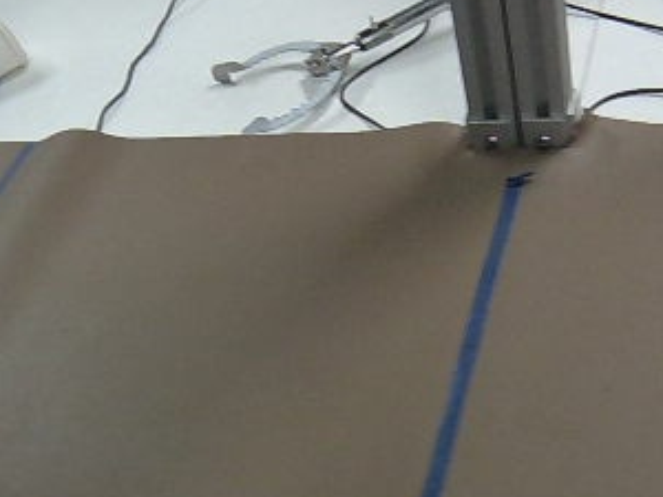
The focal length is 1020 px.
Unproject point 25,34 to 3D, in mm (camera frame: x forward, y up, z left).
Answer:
(1225, 253, 363)

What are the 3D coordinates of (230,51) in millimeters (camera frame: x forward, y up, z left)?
(1068, 202, 104)

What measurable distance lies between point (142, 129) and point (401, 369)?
53.6 cm

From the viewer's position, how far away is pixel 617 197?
610 mm

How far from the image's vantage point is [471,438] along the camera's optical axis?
507mm

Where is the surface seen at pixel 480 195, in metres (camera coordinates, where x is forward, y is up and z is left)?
(0.643, 0.033, -0.093)

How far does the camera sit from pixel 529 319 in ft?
1.827

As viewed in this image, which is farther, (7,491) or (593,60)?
(593,60)

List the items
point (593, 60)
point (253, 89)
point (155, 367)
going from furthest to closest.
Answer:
point (253, 89)
point (593, 60)
point (155, 367)

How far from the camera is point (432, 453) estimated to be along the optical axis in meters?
0.506

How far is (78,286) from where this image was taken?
26.65 inches

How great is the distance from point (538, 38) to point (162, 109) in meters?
0.505

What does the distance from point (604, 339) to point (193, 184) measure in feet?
1.065

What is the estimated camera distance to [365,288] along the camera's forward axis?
0.606m

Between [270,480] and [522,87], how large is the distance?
0.283 metres

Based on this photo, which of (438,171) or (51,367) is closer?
(51,367)

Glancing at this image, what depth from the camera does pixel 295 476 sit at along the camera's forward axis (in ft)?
1.695

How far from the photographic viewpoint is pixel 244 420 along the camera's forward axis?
553 millimetres

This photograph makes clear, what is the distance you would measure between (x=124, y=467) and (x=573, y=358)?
24.7 centimetres

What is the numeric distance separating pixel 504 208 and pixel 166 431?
24.3 centimetres

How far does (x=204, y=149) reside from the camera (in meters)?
0.761

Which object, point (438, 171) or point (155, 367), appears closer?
point (155, 367)

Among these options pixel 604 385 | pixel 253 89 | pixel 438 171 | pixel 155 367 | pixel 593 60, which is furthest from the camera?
pixel 253 89
